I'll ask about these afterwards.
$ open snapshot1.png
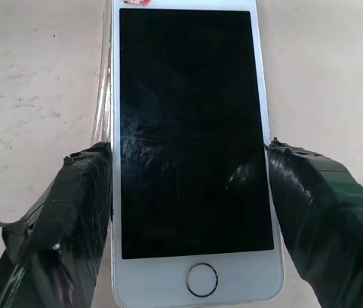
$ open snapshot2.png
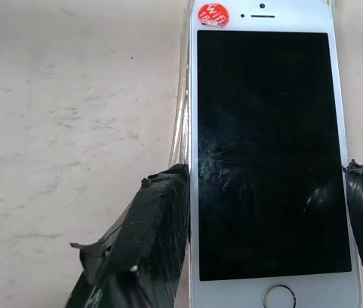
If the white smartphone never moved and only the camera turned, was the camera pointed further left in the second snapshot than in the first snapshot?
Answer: yes
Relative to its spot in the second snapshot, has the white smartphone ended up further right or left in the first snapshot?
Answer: left
